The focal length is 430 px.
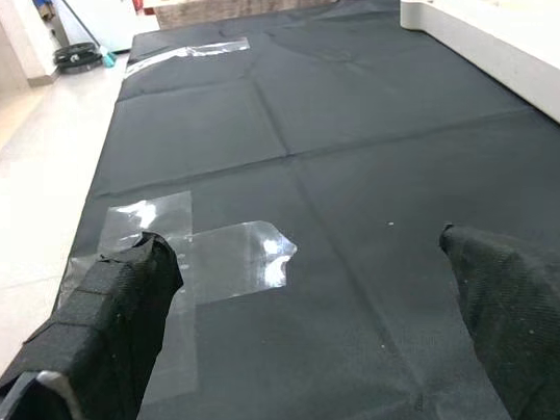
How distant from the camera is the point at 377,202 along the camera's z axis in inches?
10.83

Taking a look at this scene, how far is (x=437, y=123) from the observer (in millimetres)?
356

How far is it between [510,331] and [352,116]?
1.062ft

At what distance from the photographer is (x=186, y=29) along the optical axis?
76.0 cm

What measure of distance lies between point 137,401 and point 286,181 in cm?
23.6

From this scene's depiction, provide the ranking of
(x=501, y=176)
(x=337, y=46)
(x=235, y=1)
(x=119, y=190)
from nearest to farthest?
1. (x=501, y=176)
2. (x=119, y=190)
3. (x=337, y=46)
4. (x=235, y=1)

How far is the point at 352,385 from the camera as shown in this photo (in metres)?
0.173

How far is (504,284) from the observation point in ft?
0.265

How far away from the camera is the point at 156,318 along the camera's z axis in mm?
89

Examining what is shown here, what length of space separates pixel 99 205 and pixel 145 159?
0.066m

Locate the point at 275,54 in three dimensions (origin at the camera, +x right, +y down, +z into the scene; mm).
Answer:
(-6, -203, 565)

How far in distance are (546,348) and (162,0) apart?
1.288m

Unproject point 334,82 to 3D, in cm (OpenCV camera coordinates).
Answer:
(5.8, -13.4, 45.8)

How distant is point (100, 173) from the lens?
34.9cm

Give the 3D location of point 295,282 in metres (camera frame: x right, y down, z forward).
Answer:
(0.008, 0.038, 0.225)

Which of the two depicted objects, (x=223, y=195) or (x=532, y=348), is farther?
(x=223, y=195)

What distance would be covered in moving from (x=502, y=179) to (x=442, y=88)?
0.537 ft

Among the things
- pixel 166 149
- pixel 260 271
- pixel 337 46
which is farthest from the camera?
pixel 337 46

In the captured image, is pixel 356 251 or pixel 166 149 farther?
pixel 166 149

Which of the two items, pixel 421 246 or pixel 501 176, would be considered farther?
pixel 501 176

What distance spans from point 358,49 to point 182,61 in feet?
0.770

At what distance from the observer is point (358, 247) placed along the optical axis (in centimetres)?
24.1

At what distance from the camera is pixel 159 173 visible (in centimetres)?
33.8
